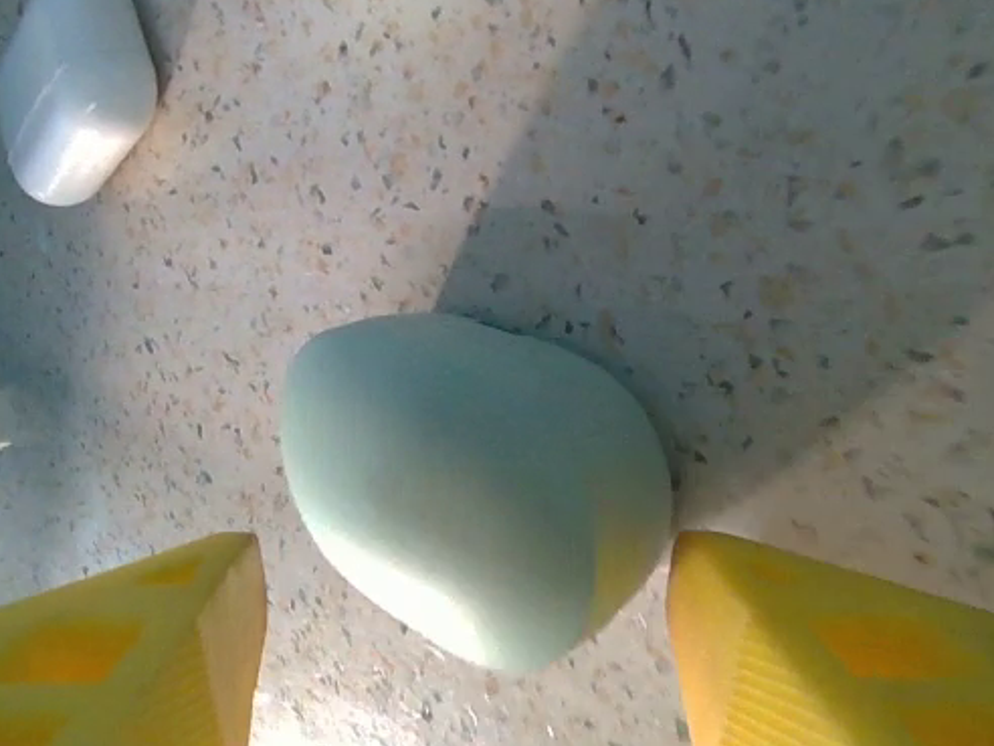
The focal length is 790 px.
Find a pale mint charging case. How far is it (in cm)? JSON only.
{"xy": [473, 486], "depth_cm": 9.5}
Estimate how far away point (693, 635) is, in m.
0.09
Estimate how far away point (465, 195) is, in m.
0.12
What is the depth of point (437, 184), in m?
0.13
